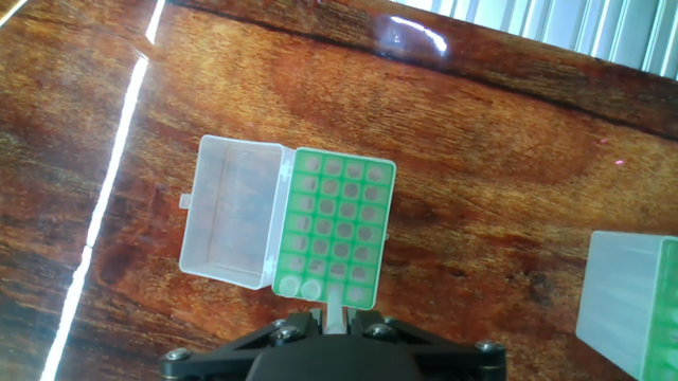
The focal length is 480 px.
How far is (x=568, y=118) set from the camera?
0.533 m

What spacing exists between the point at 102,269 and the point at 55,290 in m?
0.056

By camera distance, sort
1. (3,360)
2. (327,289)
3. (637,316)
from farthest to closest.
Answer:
(3,360) → (637,316) → (327,289)

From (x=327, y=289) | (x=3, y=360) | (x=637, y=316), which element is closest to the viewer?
(x=327, y=289)

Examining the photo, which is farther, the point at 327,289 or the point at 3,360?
the point at 3,360

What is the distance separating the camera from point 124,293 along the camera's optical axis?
0.529 m

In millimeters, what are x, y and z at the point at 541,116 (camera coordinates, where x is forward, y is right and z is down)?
(533, 221, -77)

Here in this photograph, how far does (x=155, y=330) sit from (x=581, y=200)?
0.491 metres

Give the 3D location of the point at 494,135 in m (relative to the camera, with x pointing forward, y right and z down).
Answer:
(0.533, 0.169, -0.056)

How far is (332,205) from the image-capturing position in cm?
39.6

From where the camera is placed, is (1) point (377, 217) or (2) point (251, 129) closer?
(1) point (377, 217)

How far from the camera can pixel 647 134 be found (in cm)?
53.3

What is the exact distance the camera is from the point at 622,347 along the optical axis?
43.8cm

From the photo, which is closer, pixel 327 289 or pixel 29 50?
pixel 327 289

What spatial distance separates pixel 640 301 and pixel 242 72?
1.482 ft

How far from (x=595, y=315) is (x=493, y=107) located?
9.56 inches

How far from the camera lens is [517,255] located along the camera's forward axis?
1.740 feet

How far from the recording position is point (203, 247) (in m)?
0.474

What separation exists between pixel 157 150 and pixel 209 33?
143mm

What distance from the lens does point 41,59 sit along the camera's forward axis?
533mm

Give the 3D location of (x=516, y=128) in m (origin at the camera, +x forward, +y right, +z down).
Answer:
(0.533, 0.193, -0.064)

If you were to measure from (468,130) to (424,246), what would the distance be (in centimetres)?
13.8

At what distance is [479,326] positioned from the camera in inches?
20.82
